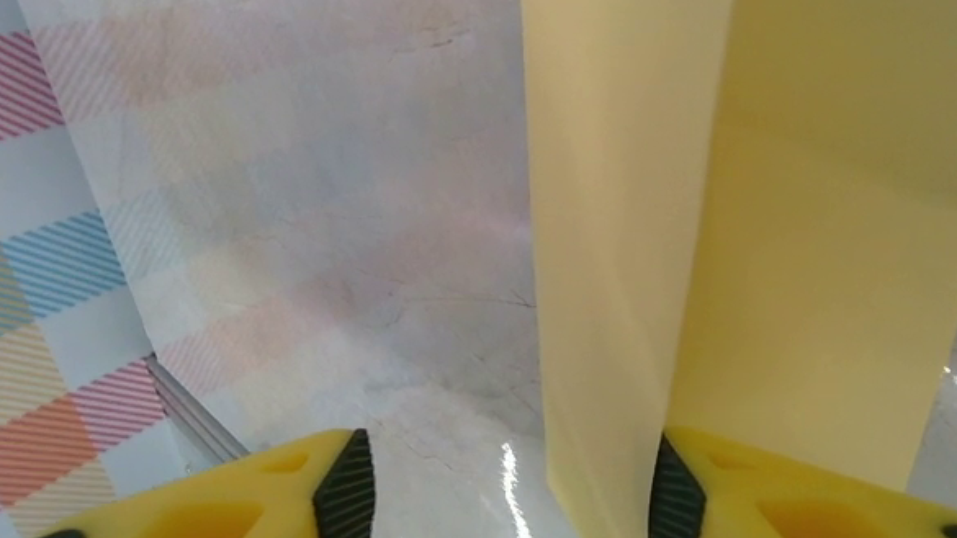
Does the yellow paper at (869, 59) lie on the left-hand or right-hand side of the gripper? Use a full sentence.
To line up with the yellow paper at (869, 59), the gripper must shift right.
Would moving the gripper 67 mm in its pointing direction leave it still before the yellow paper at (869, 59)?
no
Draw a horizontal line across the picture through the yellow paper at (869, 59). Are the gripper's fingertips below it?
Yes.
